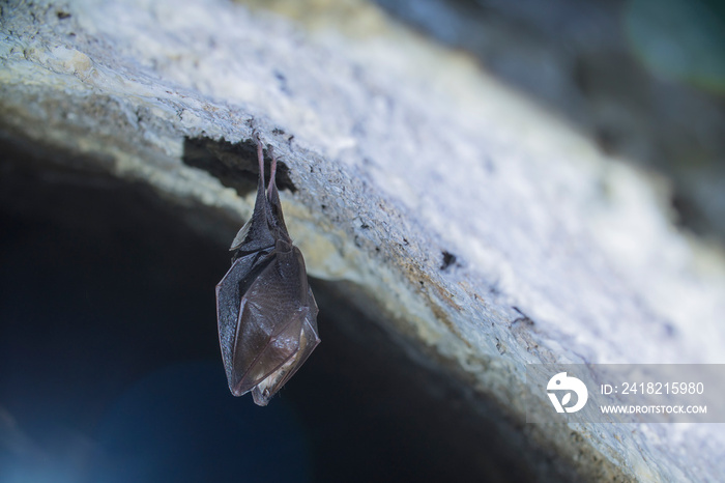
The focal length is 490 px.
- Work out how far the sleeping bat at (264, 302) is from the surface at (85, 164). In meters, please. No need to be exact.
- Approx. 0.10 meters.
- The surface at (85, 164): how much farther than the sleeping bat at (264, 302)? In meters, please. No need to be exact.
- Approx. 0.05 meters.
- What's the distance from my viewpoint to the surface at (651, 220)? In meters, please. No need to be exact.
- Approx. 0.06 meters.
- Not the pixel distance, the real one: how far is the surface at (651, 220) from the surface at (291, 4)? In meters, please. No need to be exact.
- Approx. 0.06 meters.
